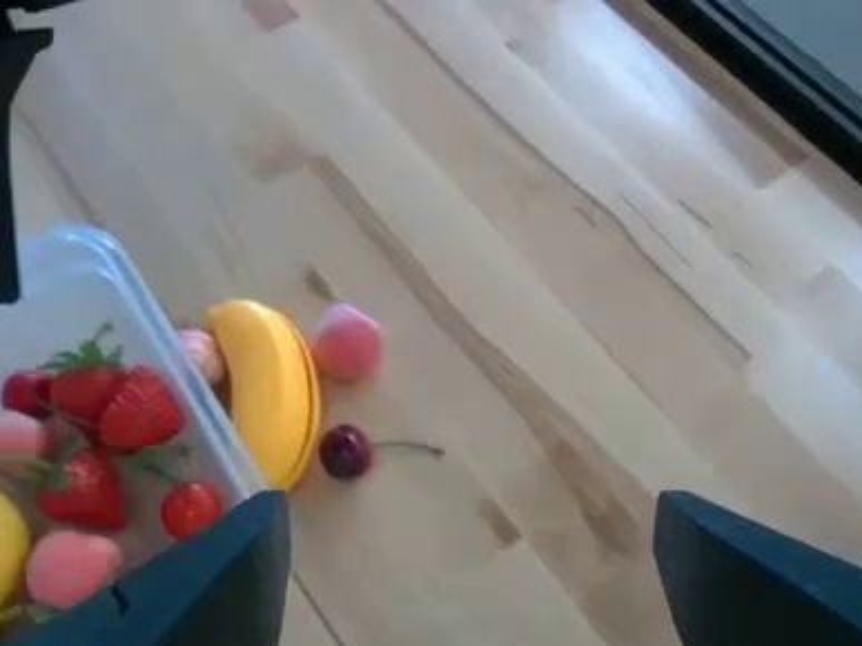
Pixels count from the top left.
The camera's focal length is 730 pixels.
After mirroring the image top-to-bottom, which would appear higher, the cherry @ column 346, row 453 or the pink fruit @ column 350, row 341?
The cherry
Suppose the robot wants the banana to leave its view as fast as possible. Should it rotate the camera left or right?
Right
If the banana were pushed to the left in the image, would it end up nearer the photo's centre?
No
